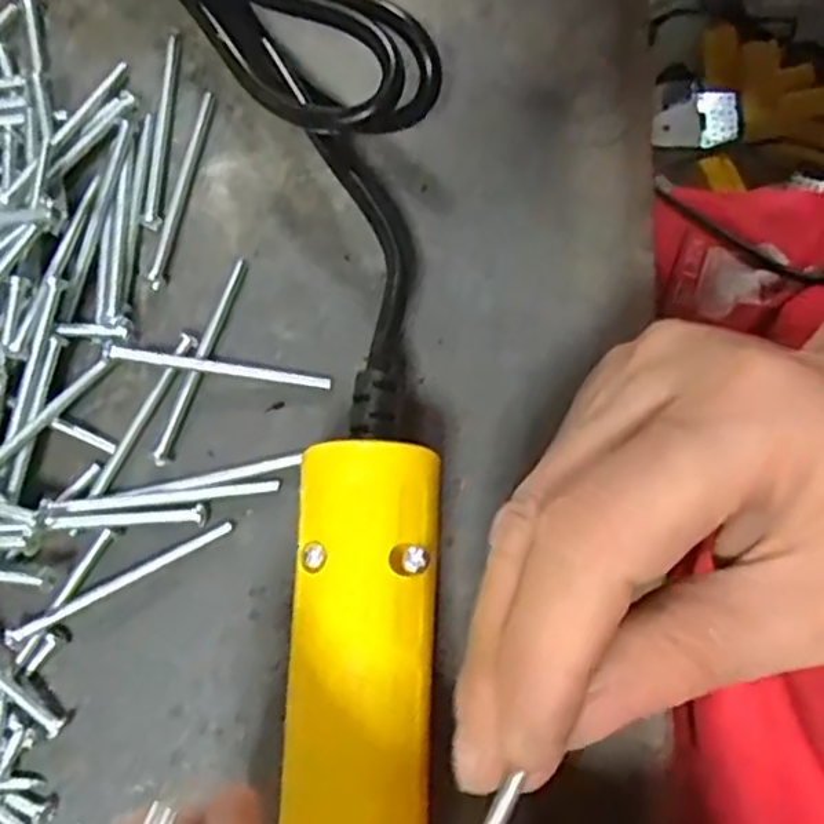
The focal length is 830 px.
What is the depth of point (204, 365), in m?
0.23
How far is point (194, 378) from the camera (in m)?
0.23
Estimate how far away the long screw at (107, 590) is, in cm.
21.7
